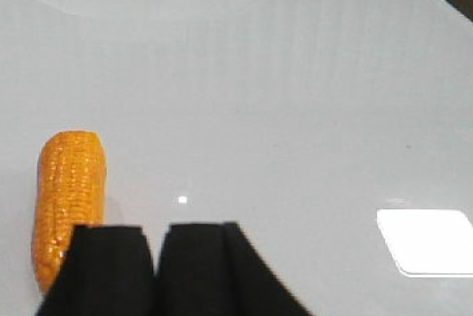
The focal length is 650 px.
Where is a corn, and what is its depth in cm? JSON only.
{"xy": [72, 163], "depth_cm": 39.4}
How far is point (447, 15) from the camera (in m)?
0.765
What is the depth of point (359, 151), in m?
0.491
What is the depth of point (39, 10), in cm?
78.7
